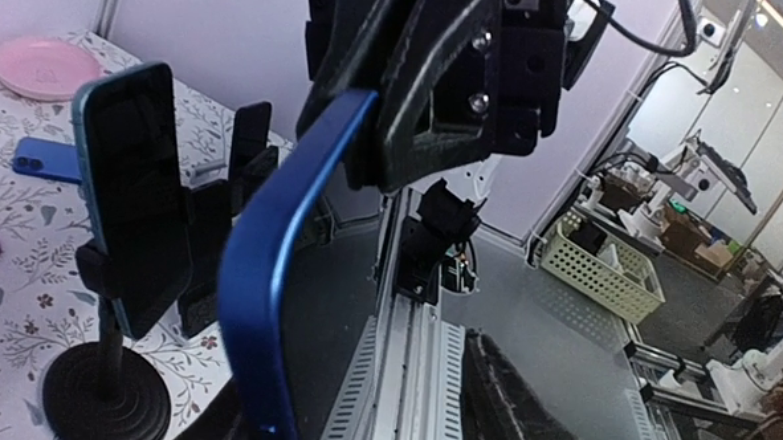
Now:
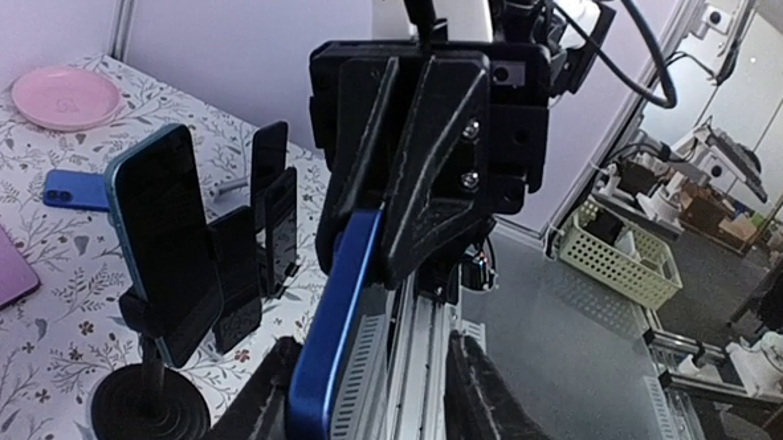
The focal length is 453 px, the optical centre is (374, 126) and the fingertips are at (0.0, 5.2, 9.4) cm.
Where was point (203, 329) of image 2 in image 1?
[166, 298]
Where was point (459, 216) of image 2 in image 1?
[465, 140]
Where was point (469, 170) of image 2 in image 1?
[478, 91]
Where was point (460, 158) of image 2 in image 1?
[467, 80]
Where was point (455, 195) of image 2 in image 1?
[461, 121]
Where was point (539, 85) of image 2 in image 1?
[556, 11]
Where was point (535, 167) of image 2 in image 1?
[550, 103]
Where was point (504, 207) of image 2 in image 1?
[514, 145]
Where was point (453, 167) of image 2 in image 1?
[460, 88]
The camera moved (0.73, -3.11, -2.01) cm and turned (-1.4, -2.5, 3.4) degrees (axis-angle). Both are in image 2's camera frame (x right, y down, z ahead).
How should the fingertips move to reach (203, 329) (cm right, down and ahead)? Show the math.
Same point in image 1: (166, 298)
Lens distortion: too large to triangulate
Estimated depth ≈ 26.8 cm
Right of the camera ≈ -11.5 cm
Down from the camera ≈ 13.6 cm
From the fingertips = (right, down, depth) − fingertips = (-11.5, 13.6, 26.8) − (0.0, 5.2, 9.4) = (-11.5, 8.4, 17.4) cm
Between the fingers? no
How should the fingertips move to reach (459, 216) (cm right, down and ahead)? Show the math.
Same point in image 1: (465, 140)
Lens distortion: small
With the camera's turn undone = (465, 140) rotated by (1.4, 2.5, -3.4) degrees = (486, 123)
Shift in y = 123 − 216 = -93 px
Pixels from centre = 123 − 126 = -3 px
Depth = (focal length × move down − pixels from centre × move ahead) ÷ shift = (453 × (-3.11) − (-3) × (-2.01)) ÷ (-93) = (-1408.83 − 6.03) ÷ (-93) = -1414.86 ÷ (-93) = 15.2 cm
Right of the camera = (x − centre x) × depth ÷ focal length = (459 − 374) × 15.2 ÷ 453 = 2.9 cm
Down from the camera = (y − centre y) × depth ÷ focal length = (216 − 126) × 15.2 ÷ 453 = 3.0 cm
From the fingertips = (right, down, depth) − fingertips = (2.9, 3.0, 15.2) − (0.0, 5.2, 9.4) = (2.9, -2.2, 5.8) cm
Between the fingers? no
